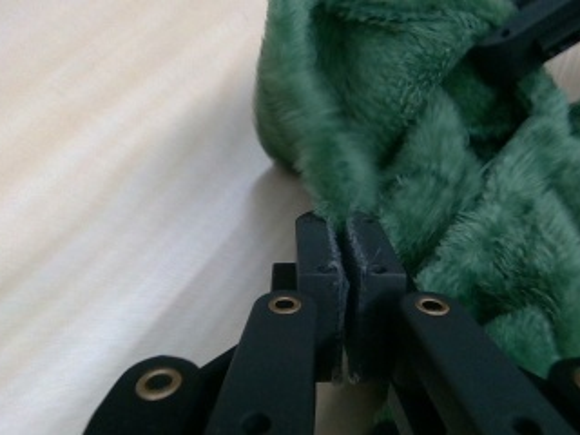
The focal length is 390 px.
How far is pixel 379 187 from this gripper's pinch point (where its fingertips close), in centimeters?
2.3

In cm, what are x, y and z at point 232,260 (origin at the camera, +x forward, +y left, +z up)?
(15.2, 2.2, -1.6)

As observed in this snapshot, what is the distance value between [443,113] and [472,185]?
0.025 meters

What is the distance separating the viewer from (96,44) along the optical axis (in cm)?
19.7

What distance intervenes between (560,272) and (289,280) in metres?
0.063

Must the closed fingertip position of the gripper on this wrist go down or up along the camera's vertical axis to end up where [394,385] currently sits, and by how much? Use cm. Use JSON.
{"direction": "down", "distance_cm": 2.5}

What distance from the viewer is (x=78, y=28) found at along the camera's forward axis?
0.657ft

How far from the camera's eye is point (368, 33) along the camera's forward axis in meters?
0.130

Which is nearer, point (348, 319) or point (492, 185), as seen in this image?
point (348, 319)

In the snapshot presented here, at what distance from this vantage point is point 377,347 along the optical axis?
0.270 feet

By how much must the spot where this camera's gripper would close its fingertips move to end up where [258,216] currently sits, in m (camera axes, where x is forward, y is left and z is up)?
(0.049, 0.025, 0.008)

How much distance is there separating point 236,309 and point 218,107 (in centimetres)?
9.6

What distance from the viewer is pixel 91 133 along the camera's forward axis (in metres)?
0.172

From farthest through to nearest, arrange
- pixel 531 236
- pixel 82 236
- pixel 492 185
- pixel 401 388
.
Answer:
pixel 82 236 > pixel 492 185 > pixel 531 236 > pixel 401 388

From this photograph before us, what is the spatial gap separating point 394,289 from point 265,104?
0.074 metres

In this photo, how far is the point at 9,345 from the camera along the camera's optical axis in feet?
0.427

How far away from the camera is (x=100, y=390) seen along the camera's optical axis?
0.416ft

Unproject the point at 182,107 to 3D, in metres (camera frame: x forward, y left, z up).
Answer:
(0.184, 0.050, 0.051)

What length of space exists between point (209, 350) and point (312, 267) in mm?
72

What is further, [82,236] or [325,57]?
[82,236]

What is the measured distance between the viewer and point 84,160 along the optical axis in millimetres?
165

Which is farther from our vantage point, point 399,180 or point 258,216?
point 258,216

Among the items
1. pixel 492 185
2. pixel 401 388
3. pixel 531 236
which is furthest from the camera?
pixel 492 185

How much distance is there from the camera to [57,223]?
0.496ft

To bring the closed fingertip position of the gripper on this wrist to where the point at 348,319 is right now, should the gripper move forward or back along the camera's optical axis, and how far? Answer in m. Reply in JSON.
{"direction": "back", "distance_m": 0.027}

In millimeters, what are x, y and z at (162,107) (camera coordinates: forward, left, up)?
(183, 59, 51)

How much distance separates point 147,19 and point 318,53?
0.465 feet
